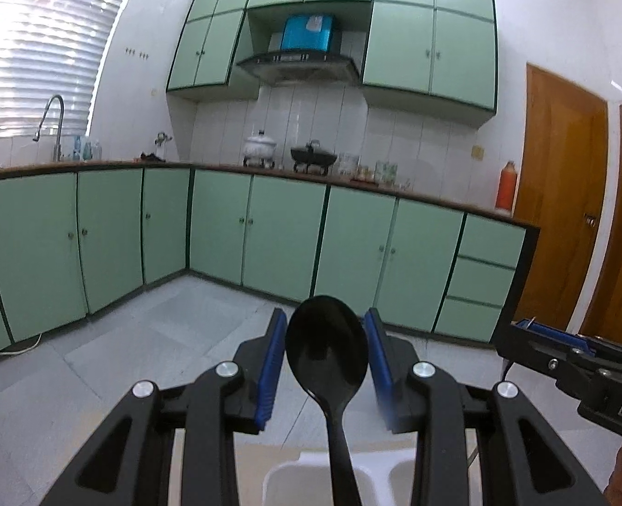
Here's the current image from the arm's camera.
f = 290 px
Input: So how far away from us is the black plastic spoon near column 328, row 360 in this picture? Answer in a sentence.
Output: The z-distance from the camera to the black plastic spoon near column 328, row 360 is 10.4 cm.
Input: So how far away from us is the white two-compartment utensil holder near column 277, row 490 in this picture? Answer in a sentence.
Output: The z-distance from the camera to the white two-compartment utensil holder near column 277, row 490 is 13.0 cm.
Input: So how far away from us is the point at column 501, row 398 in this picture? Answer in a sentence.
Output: The z-distance from the camera to the point at column 501, row 398 is 5.6 cm.
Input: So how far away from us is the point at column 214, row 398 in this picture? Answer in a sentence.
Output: The z-distance from the camera to the point at column 214, row 398 is 6.6 cm.
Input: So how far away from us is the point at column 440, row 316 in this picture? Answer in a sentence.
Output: The z-distance from the camera to the point at column 440, row 316 is 141.2 cm.
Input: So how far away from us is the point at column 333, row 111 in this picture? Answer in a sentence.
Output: The z-distance from the camera to the point at column 333, row 111 is 185.5 cm.
